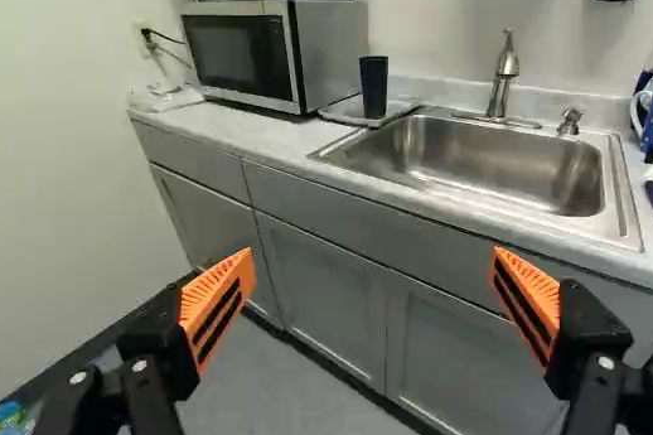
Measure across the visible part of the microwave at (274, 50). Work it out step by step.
Actual size ≈ 29.0 cm
Edge pixels: (274, 0), (274, 109)
Size in the image = 109 − 0 = 109 px
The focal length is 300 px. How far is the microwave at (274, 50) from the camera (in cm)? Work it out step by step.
Depth = focal length × actual size / size in the image = 300 × 29.0 / 109 = 79.8 cm
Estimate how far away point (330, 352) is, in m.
1.044
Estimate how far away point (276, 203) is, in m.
0.814
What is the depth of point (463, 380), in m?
0.729
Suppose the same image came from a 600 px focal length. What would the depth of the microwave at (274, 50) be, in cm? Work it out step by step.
Depth = focal length × actual size / size in the image = 600 × 29.0 / 109 = 159.6 cm
